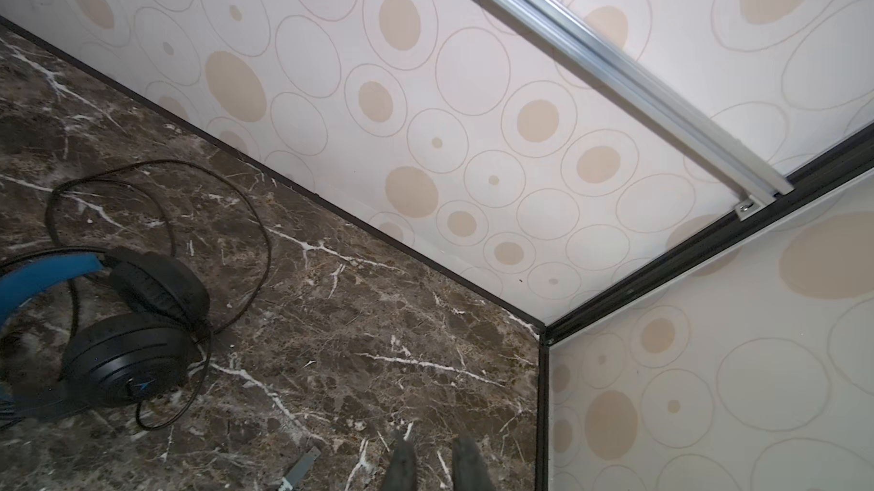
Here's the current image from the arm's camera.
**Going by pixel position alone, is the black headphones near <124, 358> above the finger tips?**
yes

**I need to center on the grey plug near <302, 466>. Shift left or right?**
left

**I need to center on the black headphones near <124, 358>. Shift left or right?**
left

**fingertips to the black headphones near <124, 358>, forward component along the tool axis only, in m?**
about 0.179 m

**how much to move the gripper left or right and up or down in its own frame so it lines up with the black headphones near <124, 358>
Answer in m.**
0.292 m to the left, then 0.120 m down

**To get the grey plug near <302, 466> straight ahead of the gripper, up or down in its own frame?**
down

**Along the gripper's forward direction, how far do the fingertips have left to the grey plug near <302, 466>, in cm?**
about 19.5 cm

